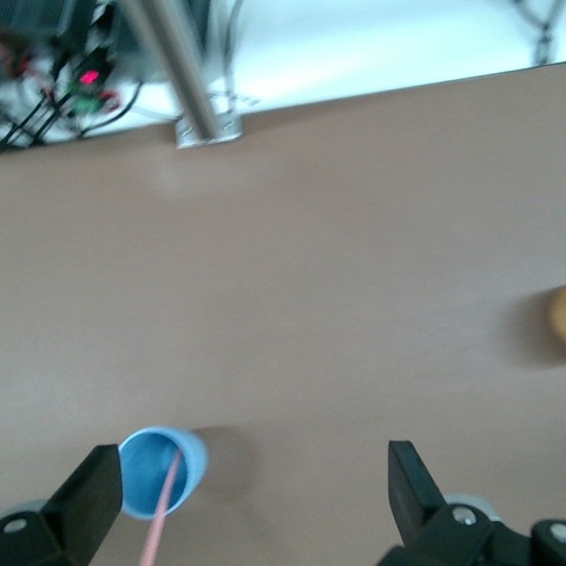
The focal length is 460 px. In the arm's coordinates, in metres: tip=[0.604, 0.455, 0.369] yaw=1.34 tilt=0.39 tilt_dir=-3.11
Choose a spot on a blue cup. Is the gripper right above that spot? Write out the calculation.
Blue cup: at (147, 451)
Where the gripper would land: (308, 418)
Offset right in the image ~ -0.174 m
Offset up in the image ~ -0.032 m
Image right, in the arm's axes = (cos(yaw), sin(yaw)) = (cos(1.34), sin(1.34)) = (0.229, 0.973)
Image up, in the arm's axes = (-sin(yaw), cos(yaw)) = (-0.973, 0.229)
Move = offset right * image right + offset up * image up = -0.174 * (0.229, 0.973) + (-0.032) * (-0.973, 0.229) = (-0.009, -0.177) m
Goal = tip + move = (0.604, 0.455) + (-0.009, -0.177) = (0.595, 0.278) m
Length of the move = sqrt((-0.009)**2 + (-0.177)**2) = 0.177 m
Lined up (within 0.02 m)? 0.177 >= 0.02, so no
